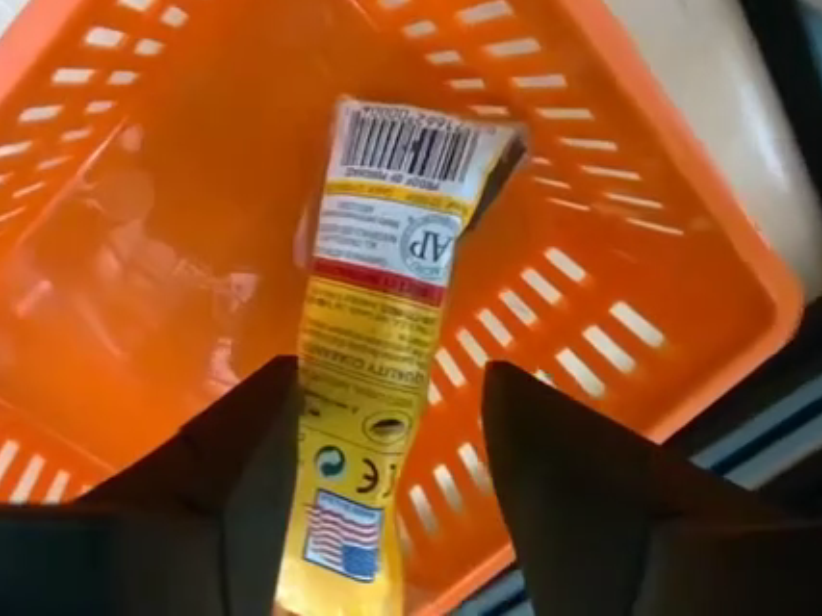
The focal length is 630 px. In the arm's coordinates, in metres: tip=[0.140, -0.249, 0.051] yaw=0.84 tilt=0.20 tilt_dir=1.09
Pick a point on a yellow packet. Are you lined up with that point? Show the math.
Yellow packet: at (385, 260)
Where the gripper would land: (385, 392)
Gap right in the picture ~ -0.001 m
Gap up in the picture ~ 0.026 m
Picture right, in the arm's axes = (cos(yaw), sin(yaw)) = (cos(0.84), sin(0.84)) = (0.667, 0.745)
Picture up, in the arm's axes = (-sin(yaw), cos(yaw)) = (-0.745, 0.667)
Move = gap right * picture right + gap up * picture up = -0.001 * (0.667, 0.745) + 0.026 * (-0.745, 0.667) = (-0.020, 0.017) m
Target = tip + move = (0.140, -0.249) + (-0.020, 0.017) = (0.120, -0.232) m
Distance to move = sqrt((-0.020)**2 + 0.017**2) = 0.026 m
Lined up (within 0.02 m)? 0.026 >= 0.02, so no
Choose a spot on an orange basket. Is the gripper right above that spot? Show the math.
Orange basket: at (93, 212)
Where the gripper would land: (385, 392)
Gap right in the picture ~ -0.056 m
Gap up in the picture ~ 0.024 m
Picture right, in the arm's axes = (cos(yaw), sin(yaw)) = (cos(0.84), sin(0.84)) = (0.667, 0.745)
Picture up, in the arm's axes = (-sin(yaw), cos(yaw)) = (-0.745, 0.667)
Move = gap right * picture right + gap up * picture up = -0.056 * (0.667, 0.745) + 0.024 * (-0.745, 0.667) = (-0.055, -0.026) m
Target = tip + move = (0.140, -0.249) + (-0.055, -0.026) = (0.085, -0.275) m
Distance to move = sqrt((-0.055)**2 + (-0.026)**2) = 0.061 m
Lined up (within 0.02 m)? 0.061 >= 0.02, so no
